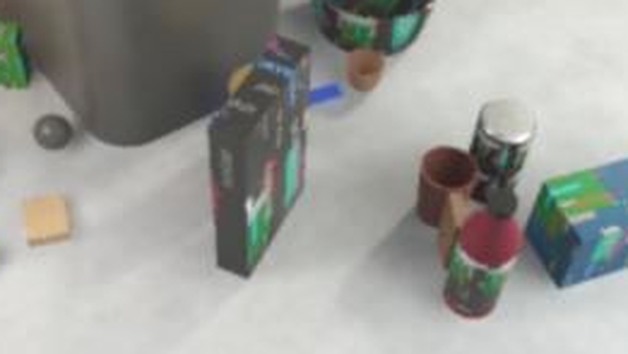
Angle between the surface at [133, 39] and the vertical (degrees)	0
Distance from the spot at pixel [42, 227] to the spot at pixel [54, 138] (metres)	0.115
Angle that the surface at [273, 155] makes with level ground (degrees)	90
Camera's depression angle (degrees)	50
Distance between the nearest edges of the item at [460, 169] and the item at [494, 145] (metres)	0.009
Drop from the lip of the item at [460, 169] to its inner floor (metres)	0.074
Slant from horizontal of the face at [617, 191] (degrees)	0
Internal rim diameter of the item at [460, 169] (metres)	0.060
